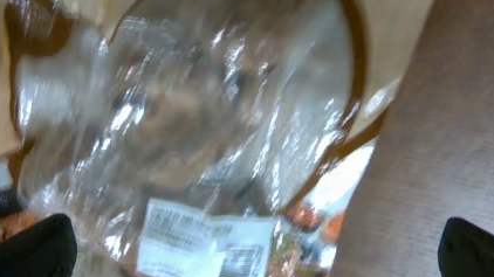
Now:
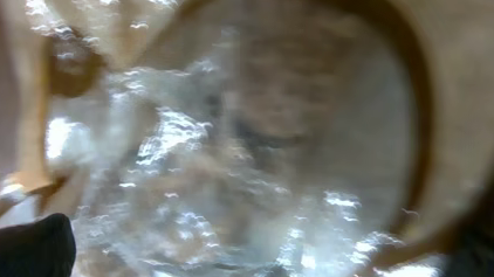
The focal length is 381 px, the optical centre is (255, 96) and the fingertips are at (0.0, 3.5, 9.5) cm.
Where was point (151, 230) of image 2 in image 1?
[140, 169]
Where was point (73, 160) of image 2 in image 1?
[46, 119]
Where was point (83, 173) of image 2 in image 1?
[59, 130]
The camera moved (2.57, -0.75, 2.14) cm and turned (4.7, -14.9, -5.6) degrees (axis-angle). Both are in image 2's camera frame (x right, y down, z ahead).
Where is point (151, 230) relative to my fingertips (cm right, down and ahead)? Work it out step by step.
Match in image 1: (140, 169)
Lens distortion: small
Corrected for the turn = (140, 169) rotated by (-4.7, 14.9, 5.6) degrees = (233, 191)
Disparity in x = 233 − 151 = 82 px
Pixels from centre = 233 − 255 = -22 px
Depth = (focal length × move right − pixels from centre × move ahead) ÷ disparity = (381 × 2.57 − (-22) × 2.14) ÷ 82 = (979.17 − (-47.08)) ÷ 82 = 1026.25 ÷ 82 = 12.5 cm
Right of the camera = (x − centre x) × depth ÷ focal length = (151 − 255) × 12.5 ÷ 381 = -3.4 cm
Down from the camera = (y − centre y) × depth ÷ focal length = (230 − 96) × 12.5 ÷ 381 = 4.4 cm
From the fingertips = (right, down, depth) − fingertips = (-3.4, 4.4, 12.5) − (0.0, 3.5, 9.5) = (-3.4, 0.9, 3.0) cm
If I closed now, would that point be between the fingertips? no
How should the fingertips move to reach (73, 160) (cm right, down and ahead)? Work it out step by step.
Match in image 1: (46, 119)
Lens distortion: small
Corrected for the turn = (46, 119) rotated by (-4.7, 14.9, 5.6) degrees = (158, 133)
Disparity in x = 158 − 73 = 85 px
Pixels from centre = 158 − 255 = -97 px
Depth = (focal length × move right − pixels from centre × move ahead) ÷ disparity = (381 × 2.57 − (-97) × 2.14) ÷ 85 = (979.17 − (-207.58)) ÷ 85 = 1186.75 ÷ 85 = 14.0 cm
Right of the camera = (x − centre x) × depth ÷ focal length = (73 − 255) × 14.0 ÷ 381 = -6.7 cm
Down from the camera = (y − centre y) × depth ÷ focal length = (160 − 96) × 14.0 ÷ 381 = 2.4 cm
From the fingertips = (right, down, depth) − fingertips = (-6.7, 2.4, 14.0) − (0.0, 3.5, 9.5) = (-6.7, -1.1, 4.5) cm
If I closed now, would that point be between the fingertips? no
